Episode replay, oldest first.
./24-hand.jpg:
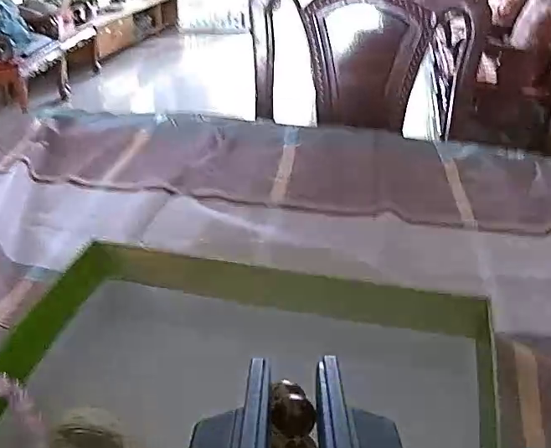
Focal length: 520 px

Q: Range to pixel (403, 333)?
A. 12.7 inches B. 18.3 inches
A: A. 12.7 inches
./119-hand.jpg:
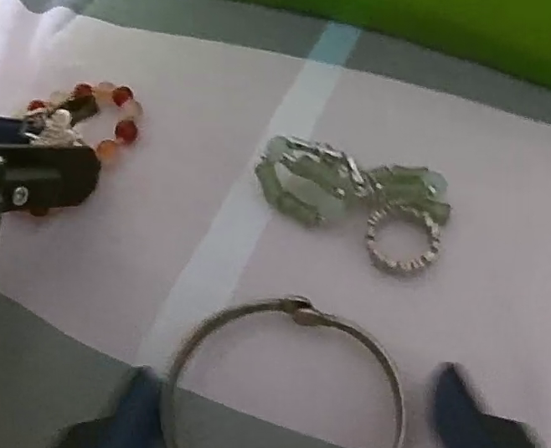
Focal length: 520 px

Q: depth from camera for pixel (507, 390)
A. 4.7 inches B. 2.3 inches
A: A. 4.7 inches
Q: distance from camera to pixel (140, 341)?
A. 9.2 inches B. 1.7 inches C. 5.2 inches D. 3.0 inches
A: C. 5.2 inches
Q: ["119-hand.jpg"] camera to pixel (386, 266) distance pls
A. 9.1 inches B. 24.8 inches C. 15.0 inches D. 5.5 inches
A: D. 5.5 inches
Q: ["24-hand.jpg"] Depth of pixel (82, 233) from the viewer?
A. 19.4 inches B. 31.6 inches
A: A. 19.4 inches
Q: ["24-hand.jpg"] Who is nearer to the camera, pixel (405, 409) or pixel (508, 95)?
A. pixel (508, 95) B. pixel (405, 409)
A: B. pixel (405, 409)
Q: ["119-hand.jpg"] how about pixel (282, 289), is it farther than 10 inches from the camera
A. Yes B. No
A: B. No
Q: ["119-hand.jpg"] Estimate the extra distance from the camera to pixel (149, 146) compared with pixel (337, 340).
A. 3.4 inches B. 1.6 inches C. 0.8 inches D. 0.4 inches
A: B. 1.6 inches
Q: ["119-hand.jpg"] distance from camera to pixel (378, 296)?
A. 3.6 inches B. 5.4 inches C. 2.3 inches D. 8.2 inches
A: B. 5.4 inches
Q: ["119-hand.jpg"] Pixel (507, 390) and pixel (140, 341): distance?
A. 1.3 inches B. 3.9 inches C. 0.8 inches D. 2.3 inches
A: B. 3.9 inches
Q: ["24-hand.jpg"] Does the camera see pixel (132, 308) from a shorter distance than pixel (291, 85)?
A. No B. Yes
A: B. Yes
